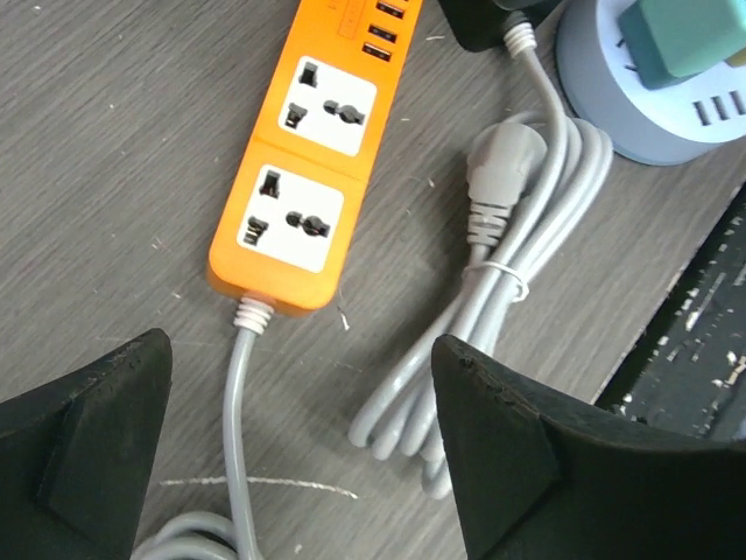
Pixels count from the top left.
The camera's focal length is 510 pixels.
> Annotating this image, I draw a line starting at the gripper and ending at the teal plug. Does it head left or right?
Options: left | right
right
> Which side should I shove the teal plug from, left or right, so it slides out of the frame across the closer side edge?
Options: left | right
left
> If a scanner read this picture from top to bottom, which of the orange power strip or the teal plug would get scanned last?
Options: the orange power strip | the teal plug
the orange power strip
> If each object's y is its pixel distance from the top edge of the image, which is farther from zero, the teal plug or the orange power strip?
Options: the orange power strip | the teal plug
the orange power strip
